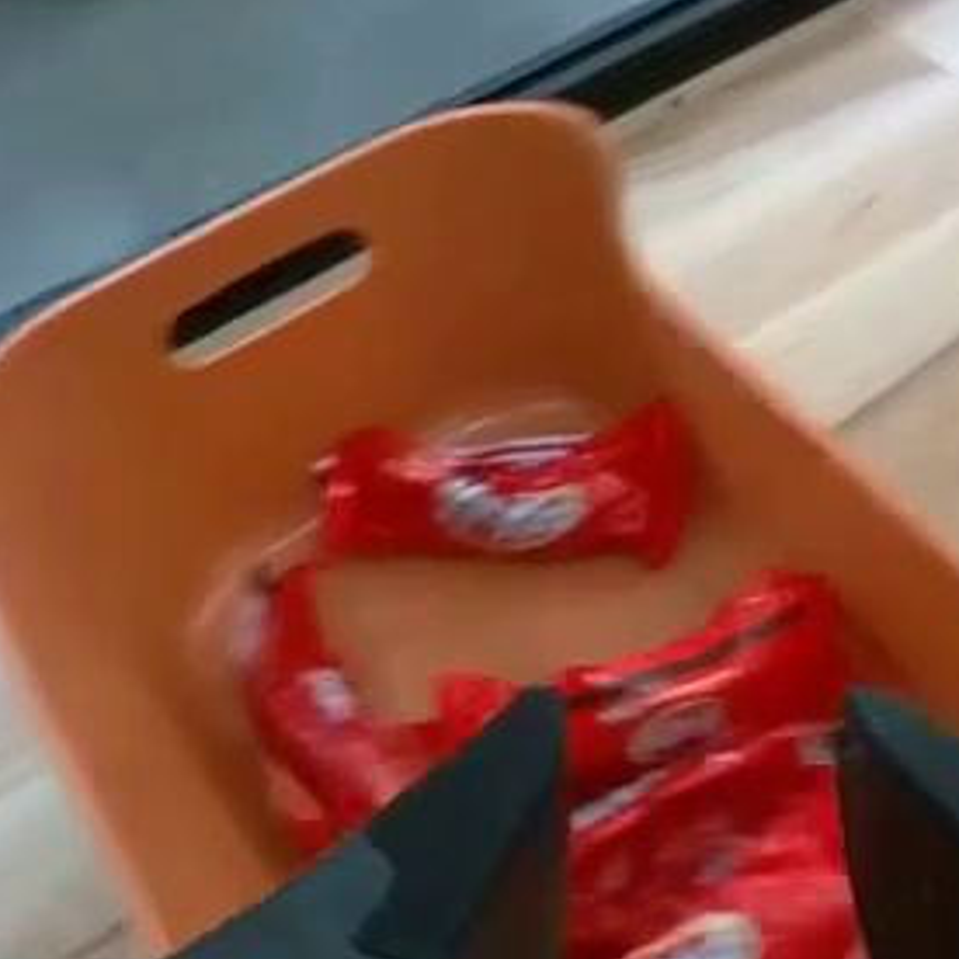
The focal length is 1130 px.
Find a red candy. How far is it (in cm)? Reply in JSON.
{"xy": [550, 495], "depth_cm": 24.7}
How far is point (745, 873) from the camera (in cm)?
19.9
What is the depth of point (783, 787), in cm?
20.8
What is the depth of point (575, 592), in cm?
25.3
